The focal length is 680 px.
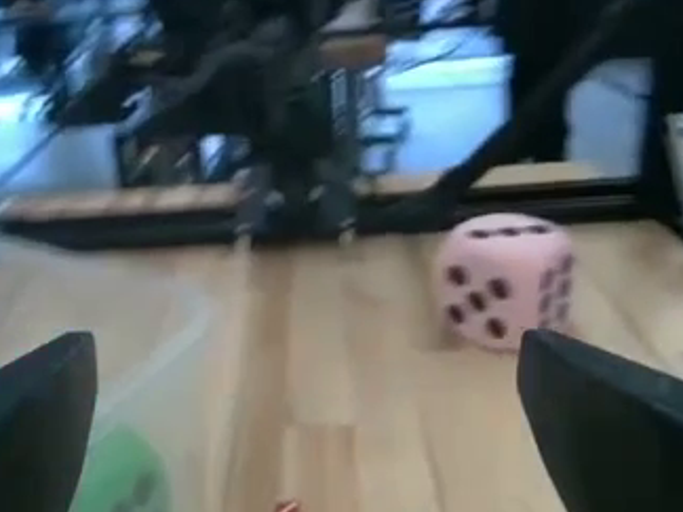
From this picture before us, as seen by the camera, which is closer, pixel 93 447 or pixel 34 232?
pixel 93 447

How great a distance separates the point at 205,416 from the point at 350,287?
0.21m

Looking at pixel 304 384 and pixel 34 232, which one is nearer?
pixel 304 384

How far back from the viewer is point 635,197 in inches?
28.42

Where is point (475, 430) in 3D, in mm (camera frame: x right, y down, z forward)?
(83, 110, 447)

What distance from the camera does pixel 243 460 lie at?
1.408ft

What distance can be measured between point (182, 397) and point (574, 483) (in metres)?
0.22

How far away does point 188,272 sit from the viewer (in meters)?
0.67

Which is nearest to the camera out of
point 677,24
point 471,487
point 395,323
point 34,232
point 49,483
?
point 49,483

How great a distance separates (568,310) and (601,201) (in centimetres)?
20.8

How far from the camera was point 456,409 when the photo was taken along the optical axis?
0.47 metres

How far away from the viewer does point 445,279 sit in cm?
53.1

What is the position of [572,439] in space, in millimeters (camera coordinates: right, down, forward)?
(31, 25, 98)

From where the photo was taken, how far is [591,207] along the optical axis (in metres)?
0.72

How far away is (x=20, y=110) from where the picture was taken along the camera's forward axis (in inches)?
156.02

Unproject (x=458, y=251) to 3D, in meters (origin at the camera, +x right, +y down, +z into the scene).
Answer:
(0.084, -0.003, 0.518)

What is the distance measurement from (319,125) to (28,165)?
10.739ft

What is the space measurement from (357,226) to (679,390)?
0.63 meters

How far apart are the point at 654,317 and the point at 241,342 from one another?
323mm

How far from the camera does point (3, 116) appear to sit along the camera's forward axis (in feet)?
13.01

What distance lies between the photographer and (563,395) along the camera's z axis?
10.0 centimetres

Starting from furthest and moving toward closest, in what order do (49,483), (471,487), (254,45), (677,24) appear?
1. (677,24)
2. (254,45)
3. (471,487)
4. (49,483)

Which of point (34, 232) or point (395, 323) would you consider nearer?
point (395, 323)
